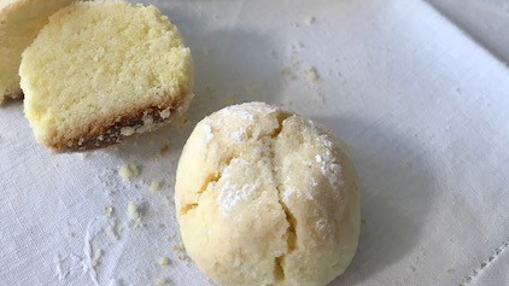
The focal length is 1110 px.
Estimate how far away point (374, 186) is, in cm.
23.8
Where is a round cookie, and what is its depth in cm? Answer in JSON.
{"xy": [267, 202], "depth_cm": 21.3}
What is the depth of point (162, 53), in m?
0.24
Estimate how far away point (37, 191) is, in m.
0.23
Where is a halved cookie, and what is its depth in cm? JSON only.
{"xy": [104, 75], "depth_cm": 23.7}
